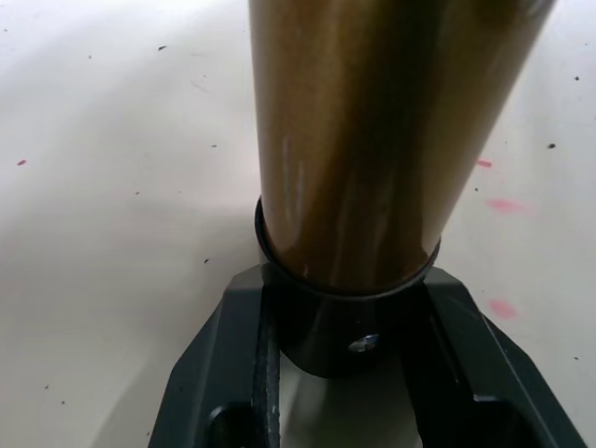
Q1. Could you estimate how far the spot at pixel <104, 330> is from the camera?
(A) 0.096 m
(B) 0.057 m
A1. A

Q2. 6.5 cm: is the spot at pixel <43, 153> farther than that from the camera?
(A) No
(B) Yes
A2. B

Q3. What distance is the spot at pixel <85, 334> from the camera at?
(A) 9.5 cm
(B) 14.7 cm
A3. A

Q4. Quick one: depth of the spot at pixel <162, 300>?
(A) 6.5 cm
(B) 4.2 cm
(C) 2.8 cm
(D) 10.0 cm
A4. D

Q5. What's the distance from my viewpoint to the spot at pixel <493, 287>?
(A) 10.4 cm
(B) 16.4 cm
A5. A

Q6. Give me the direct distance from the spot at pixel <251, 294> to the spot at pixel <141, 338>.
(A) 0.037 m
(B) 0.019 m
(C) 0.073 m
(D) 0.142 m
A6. A

